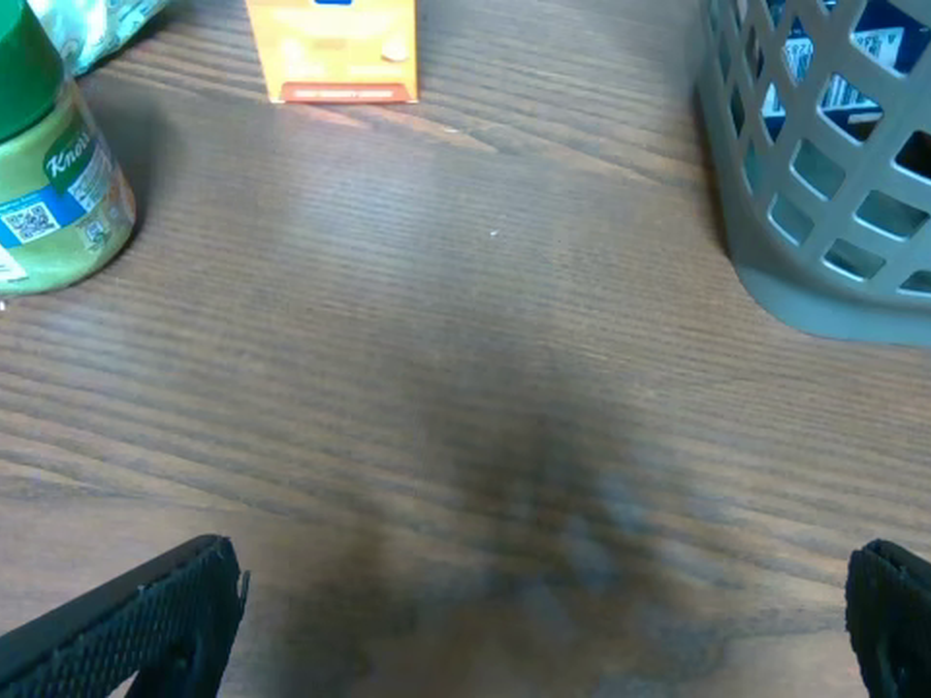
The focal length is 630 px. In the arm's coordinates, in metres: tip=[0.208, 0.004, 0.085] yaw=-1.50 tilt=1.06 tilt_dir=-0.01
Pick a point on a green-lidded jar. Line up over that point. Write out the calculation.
Green-lidded jar: at (26, 206)
Where the gripper would land: (489, 665)
Gap right in the image ~ -0.152 m
Gap up in the image ~ 0.117 m
Image right, in the arm's axes = (cos(yaw), sin(yaw)) = (cos(-1.50), sin(-1.50)) = (0.071, -0.997)
Image up, in the arm's axes = (-sin(yaw), cos(yaw)) = (0.997, 0.071)
Move = gap right * image right + gap up * image up = -0.152 * (0.071, -0.997) + 0.117 * (0.997, 0.071) = (0.106, 0.160) m
Goal = tip + move = (0.208, 0.004) + (0.106, 0.160) = (0.314, 0.164) m
Distance to move = sqrt(0.106**2 + 0.160**2) = 0.192 m
Lined up to begin with (within 0.02 m)? 0.192 >= 0.02, so no
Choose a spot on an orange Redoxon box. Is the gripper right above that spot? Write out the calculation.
Orange Redoxon box: at (336, 45)
Where the gripper would land: (489, 665)
Gap right in the image ~ -0.082 m
Gap up in the image ~ 0.234 m
Image right, in the arm's axes = (cos(yaw), sin(yaw)) = (cos(-1.50), sin(-1.50)) = (0.071, -0.997)
Image up, in the arm's axes = (-sin(yaw), cos(yaw)) = (0.997, 0.071)
Move = gap right * image right + gap up * image up = -0.082 * (0.071, -0.997) + 0.234 * (0.997, 0.071) = (0.227, 0.098) m
Goal = tip + move = (0.208, 0.004) + (0.227, 0.098) = (0.435, 0.102) m
Distance to move = sqrt(0.227**2 + 0.098**2) = 0.247 m
Lined up (within 0.02 m)? 0.247 >= 0.02, so no
